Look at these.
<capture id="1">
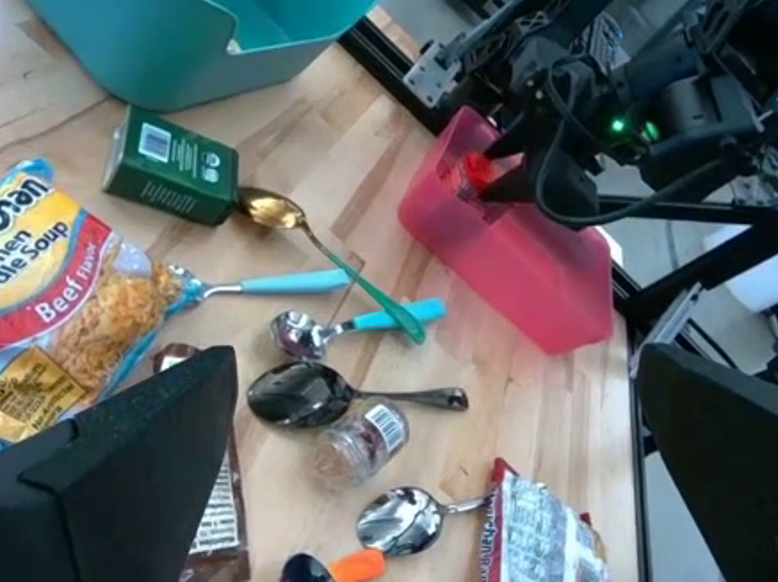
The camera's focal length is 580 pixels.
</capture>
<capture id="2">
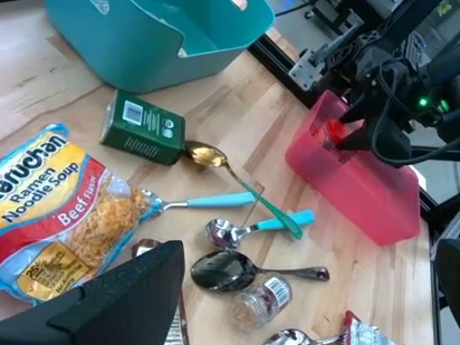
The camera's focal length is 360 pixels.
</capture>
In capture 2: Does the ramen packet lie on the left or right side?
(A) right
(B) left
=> B
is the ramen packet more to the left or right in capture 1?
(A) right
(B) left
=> B
